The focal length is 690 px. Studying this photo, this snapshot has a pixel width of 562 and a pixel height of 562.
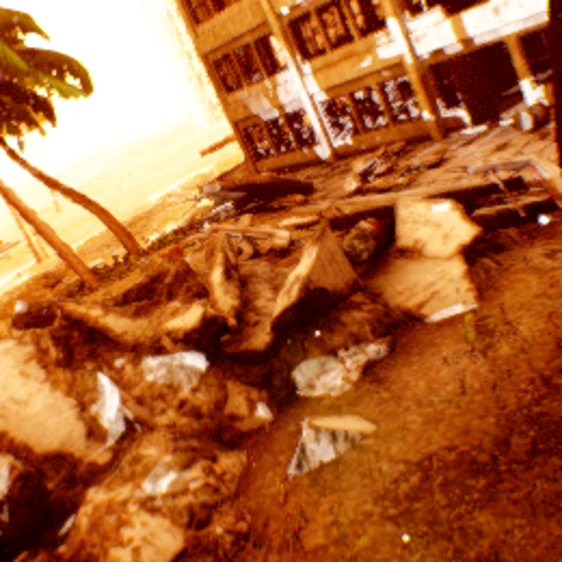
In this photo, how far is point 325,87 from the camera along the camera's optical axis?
78.7 feet

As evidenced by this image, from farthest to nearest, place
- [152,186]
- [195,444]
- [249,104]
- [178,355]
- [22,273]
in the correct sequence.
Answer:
[152,186] > [22,273] > [249,104] > [178,355] > [195,444]

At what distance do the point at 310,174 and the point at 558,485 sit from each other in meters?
19.6

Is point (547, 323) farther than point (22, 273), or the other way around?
point (22, 273)

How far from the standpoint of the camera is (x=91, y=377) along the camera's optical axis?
1006 cm

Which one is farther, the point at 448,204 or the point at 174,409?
the point at 448,204

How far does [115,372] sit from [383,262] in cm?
452

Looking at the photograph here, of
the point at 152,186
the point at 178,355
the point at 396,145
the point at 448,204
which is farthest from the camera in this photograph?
the point at 152,186

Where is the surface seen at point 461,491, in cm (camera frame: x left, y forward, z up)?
(-165, 674, -194)

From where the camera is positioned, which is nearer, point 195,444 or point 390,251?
point 195,444

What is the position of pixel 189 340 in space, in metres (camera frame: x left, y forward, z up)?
(1.27, 9.31, -0.78)

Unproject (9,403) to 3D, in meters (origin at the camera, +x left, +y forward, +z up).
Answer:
(3.96, 9.85, -1.75)

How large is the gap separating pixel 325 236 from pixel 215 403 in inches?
113

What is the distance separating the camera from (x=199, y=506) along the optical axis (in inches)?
309

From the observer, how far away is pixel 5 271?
3706 cm

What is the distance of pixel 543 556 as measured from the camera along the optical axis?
19.3 feet

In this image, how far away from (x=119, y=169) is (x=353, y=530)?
7361cm

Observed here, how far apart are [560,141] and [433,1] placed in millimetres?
33012

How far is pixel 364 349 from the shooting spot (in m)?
9.51

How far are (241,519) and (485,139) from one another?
14902mm

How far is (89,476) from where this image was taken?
8902mm

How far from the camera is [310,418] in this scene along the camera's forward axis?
817 cm

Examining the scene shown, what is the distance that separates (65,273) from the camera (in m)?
32.2
